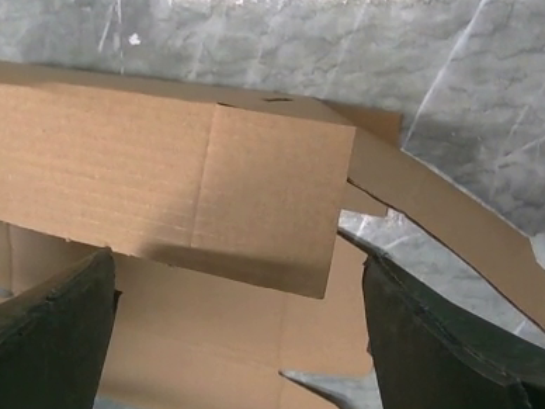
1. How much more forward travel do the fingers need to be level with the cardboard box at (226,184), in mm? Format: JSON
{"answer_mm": 15}
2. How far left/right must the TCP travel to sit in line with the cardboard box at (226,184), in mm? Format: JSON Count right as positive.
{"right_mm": -3}
